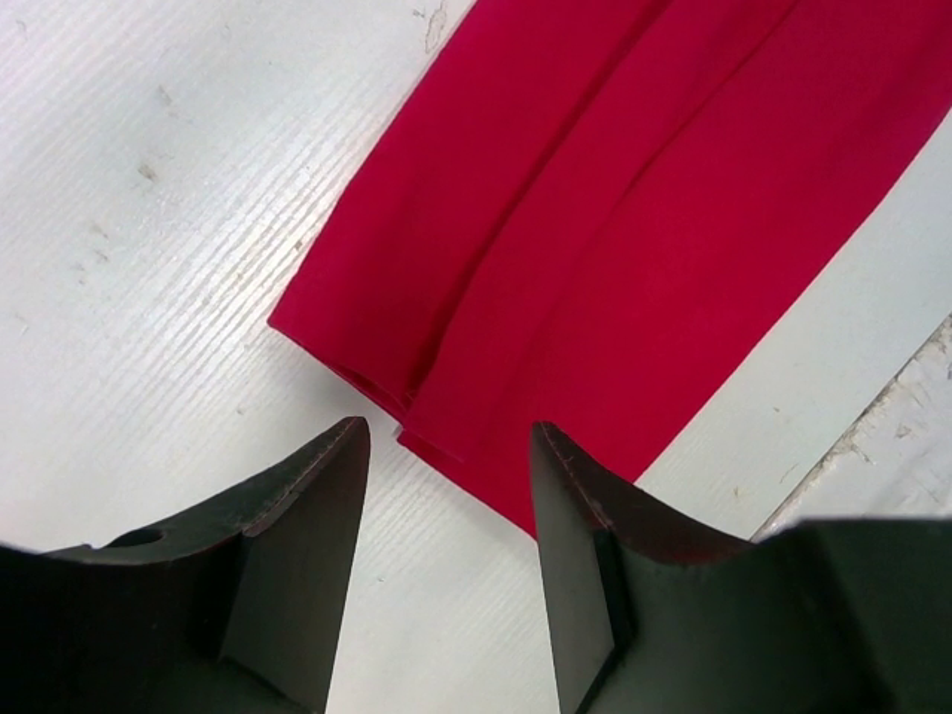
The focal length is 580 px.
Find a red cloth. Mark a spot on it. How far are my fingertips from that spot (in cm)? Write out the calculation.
Where the fingertips would meet: pixel (448, 432), depth ≈ 14.9 cm
Red cloth: pixel (610, 186), depth ≈ 25.6 cm
Forward = object depth − fingertip depth = 25.6 − 14.9 = 10.7 cm
Right of the fingertips ≈ 6.8 cm
Down from the fingertips ≈ -9.6 cm
Total distance = √(forward² + right² + down²) = √(10.7² + 6.8² + (-9.6)²) = 15.9 cm
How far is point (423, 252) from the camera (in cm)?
24.4
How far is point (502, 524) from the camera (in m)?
0.279
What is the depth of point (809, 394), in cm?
29.9
